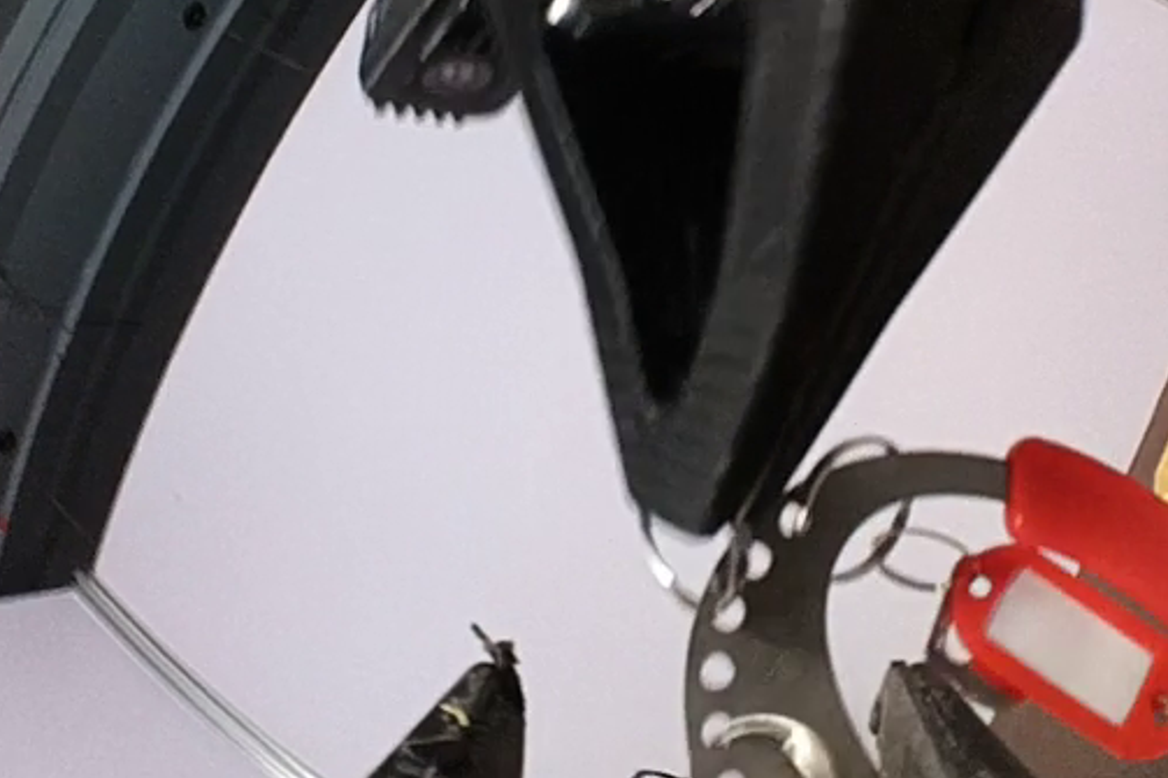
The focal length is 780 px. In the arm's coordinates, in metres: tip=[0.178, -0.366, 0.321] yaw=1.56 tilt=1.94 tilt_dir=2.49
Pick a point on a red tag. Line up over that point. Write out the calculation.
Red tag: pixel (1066, 637)
Where the gripper would land: (740, 722)
Gap right in the image: about 0.032 m
Gap up in the image: about 0.006 m
Image right, in the arm's axes = (cos(yaw), sin(yaw)) = (cos(1.56), sin(1.56)) = (0.011, 1.000)
Image up, in the arm's axes = (-sin(yaw), cos(yaw)) = (-1.000, 0.011)
Move = gap right * image right + gap up * image up = 0.032 * (0.011, 1.000) + 0.006 * (-1.000, 0.011) = (-0.006, 0.032) m
New position = tip + move = (0.178, -0.366) + (-0.006, 0.032) = (0.172, -0.334) m
Distance to move = sqrt((-0.006)^2 + 0.032^2) = 0.033 m
Lined up already (within 0.02 m)? 0.033 >= 0.02, so no
